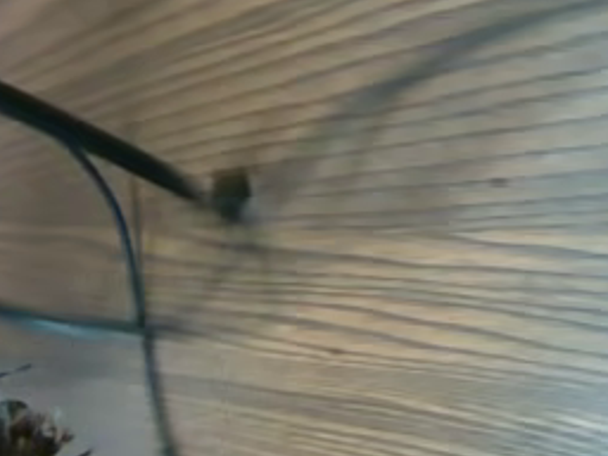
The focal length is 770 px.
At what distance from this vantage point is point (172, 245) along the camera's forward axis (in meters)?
0.376

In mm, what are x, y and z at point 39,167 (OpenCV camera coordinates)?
(-132, -32, 422)

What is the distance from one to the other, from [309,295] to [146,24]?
14.0cm

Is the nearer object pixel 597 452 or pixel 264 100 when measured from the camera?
pixel 597 452

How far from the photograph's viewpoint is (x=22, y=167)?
0.430 m

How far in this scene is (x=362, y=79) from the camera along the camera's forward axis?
0.289 m

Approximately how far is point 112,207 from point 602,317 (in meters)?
0.241

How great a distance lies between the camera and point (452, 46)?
26.3 centimetres

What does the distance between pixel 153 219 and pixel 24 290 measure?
118 millimetres

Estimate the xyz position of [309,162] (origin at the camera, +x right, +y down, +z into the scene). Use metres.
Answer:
(0.003, -0.027, 0.314)

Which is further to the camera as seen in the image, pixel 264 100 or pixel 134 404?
pixel 134 404

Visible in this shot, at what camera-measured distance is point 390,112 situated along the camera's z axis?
28.6cm

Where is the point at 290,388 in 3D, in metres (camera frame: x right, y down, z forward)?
(-0.004, 0.070, 0.352)

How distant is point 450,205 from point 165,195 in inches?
5.79

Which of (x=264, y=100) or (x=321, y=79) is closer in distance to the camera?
(x=321, y=79)

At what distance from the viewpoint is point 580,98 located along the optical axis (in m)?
0.240

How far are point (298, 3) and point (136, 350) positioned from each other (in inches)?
7.90

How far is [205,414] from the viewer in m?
0.391

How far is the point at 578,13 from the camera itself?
0.764ft

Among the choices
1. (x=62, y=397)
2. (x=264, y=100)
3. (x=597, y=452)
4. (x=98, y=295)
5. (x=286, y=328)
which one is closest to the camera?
(x=597, y=452)

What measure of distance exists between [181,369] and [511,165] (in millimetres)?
205

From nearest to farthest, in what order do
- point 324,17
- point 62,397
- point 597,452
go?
1. point 597,452
2. point 324,17
3. point 62,397

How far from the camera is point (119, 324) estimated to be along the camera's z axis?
16.28 inches
